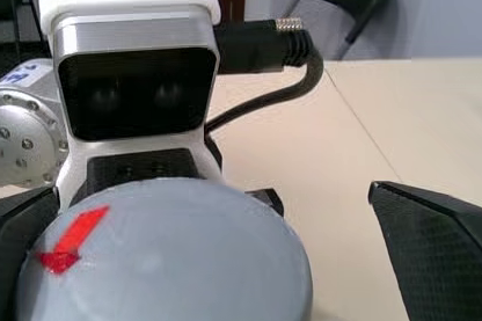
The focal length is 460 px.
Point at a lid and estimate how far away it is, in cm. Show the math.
Pixel: (163, 294)
Edges: (17, 307), (311, 307)
Size in pixels = 311 - 17 = 294 px
Actual size ≈ 4.6 cm
Depth = focal length * actual size / size in pixels = 460 * 4.6 / 294 = 7.2 cm
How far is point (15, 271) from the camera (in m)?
0.073
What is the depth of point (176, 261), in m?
0.073
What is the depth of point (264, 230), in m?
0.078
